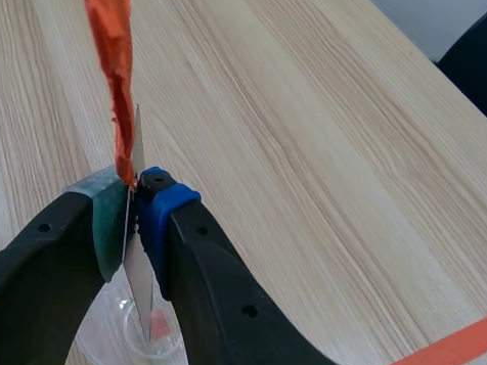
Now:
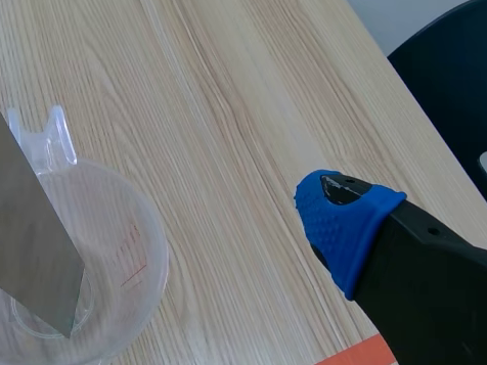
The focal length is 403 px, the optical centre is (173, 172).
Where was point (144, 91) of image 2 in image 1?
[205, 145]
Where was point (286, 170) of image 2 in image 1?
[338, 193]
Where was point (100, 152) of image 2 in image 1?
hidden
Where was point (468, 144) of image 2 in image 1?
out of view
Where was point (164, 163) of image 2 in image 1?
[228, 205]
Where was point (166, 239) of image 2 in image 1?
hidden
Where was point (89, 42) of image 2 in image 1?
[154, 112]
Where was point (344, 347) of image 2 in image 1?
[411, 351]
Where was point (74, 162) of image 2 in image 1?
hidden
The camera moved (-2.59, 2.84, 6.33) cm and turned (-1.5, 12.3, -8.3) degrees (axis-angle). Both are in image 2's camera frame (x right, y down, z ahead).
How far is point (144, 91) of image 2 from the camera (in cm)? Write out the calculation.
Match in image 1: (205, 145)
Lens distortion: small
Corrected for the turn = (205, 145) rotated by (1.5, -12.3, 8.3) degrees = (123, 133)
Shift in y = 133 - 91 = 42 px
Pixels from centre = 133 - 172 = -39 px
Depth = (focal length * move down - pixels from centre * move ahead) / shift = (403 * 2.84 - (-39) * 6.33) / 42 = (1144.52 - (-246.87)) / 42 = 1391.39 / 42 = 33.1 cm
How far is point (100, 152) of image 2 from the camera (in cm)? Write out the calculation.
Match in image 1: hidden, so can't triangulate
Depth: about 29.5 cm
